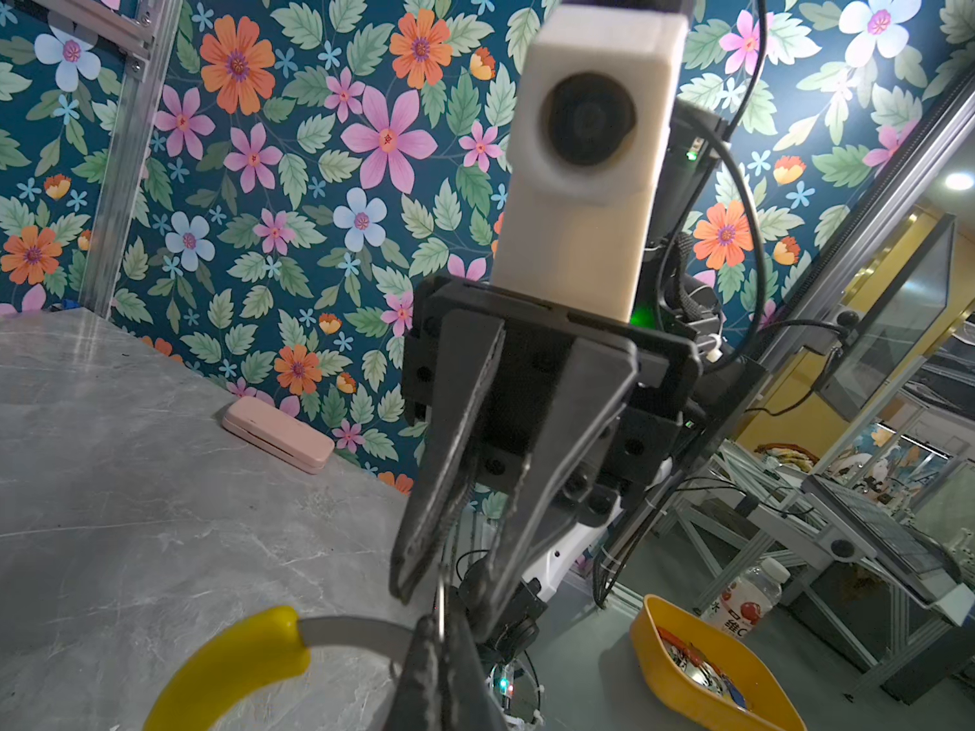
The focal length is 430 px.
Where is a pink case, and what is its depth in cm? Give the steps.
Location: (256, 421)
Opposite edges: (229, 407), (327, 459)
Apparent size = √((327 − 229)² + (459 − 407)²) = 111 px
True size ≈ 16.5 cm
Distance from the camera = focal length × true size / apparent size = 430 × 16.5 / 111 = 63.9 cm
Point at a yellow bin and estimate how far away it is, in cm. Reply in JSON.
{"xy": [769, 728], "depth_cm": 60.8}
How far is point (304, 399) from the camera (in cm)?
80.3
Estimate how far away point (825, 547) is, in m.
0.646
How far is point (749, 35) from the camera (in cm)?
55.6
